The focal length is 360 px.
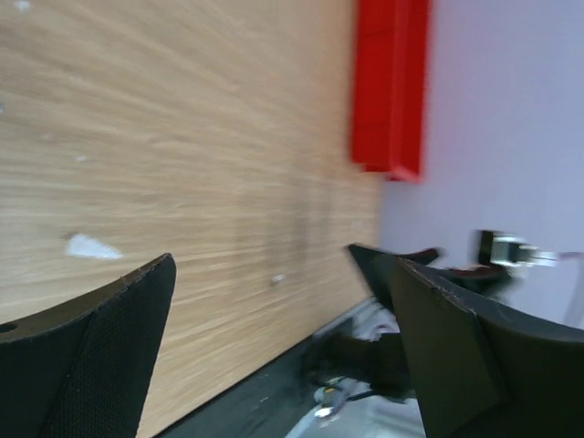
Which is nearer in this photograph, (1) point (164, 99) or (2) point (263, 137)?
(1) point (164, 99)

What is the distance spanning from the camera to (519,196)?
0.711 m

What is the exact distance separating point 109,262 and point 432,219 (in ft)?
2.318

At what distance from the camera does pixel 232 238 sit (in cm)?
33.3

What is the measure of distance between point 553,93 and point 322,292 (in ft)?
1.964

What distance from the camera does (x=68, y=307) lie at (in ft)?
0.303

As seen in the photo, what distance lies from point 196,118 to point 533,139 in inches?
27.42

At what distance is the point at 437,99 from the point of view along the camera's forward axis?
786mm

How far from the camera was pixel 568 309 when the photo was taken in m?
0.671

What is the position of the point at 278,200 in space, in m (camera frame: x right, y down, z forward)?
(-0.016, -0.023, 0.406)

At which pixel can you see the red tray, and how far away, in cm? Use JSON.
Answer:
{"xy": [391, 82], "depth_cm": 54.5}

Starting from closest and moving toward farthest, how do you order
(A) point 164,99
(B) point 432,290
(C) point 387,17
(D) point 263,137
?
(B) point 432,290, (A) point 164,99, (D) point 263,137, (C) point 387,17

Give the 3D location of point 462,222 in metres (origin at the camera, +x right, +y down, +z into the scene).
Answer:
(0.361, 0.003, 0.760)

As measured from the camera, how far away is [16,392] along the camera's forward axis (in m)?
0.062

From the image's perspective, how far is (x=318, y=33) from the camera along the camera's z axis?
475 mm

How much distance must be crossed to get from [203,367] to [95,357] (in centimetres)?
24.0

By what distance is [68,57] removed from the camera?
19.3cm

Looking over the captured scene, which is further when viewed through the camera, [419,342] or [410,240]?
[410,240]
